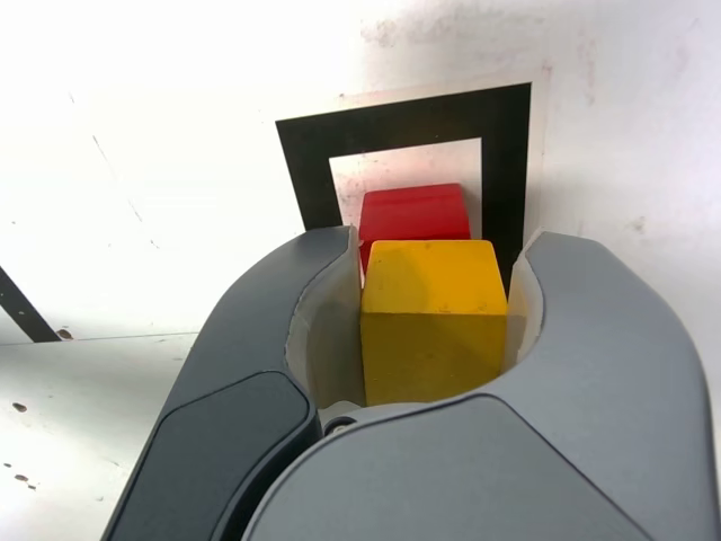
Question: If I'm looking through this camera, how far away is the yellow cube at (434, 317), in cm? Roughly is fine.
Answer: 12 cm

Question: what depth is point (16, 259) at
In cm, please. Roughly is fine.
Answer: 23 cm

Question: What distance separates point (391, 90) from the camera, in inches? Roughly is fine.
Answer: 6 in

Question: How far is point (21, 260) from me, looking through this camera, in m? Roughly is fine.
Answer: 0.23 m

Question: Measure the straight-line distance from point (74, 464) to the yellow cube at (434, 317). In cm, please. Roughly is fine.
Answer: 38 cm

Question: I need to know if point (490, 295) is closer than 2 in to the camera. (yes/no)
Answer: no

